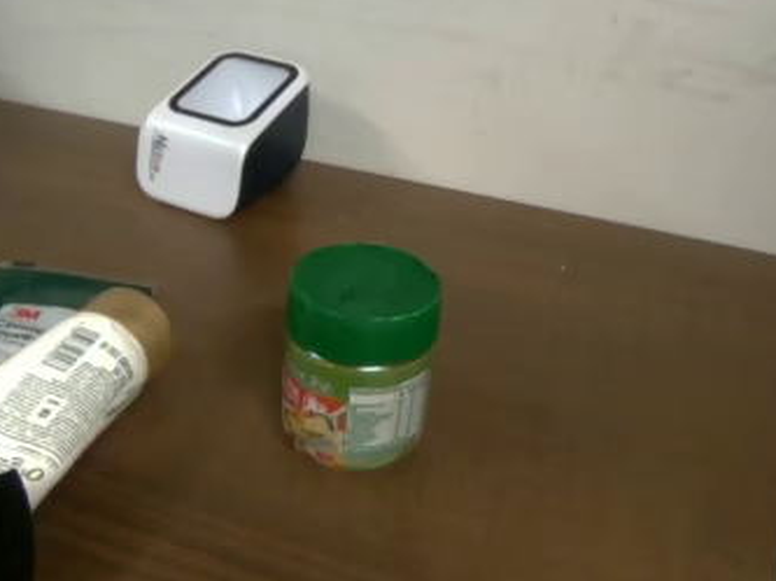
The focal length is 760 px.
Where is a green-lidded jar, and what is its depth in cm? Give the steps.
Position in the image: (364, 290)
Opposite edges: (352, 468), (368, 245)
Apparent span = √((368 − 352)² + (468 − 245)²) = 224 px
Actual span ≈ 9.9 cm
Distance from the camera = focal length × actual span / apparent span = 760 × 9.9 / 224 = 33.6 cm
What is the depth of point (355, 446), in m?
0.33
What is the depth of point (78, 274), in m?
0.45
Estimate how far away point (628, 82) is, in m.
0.57
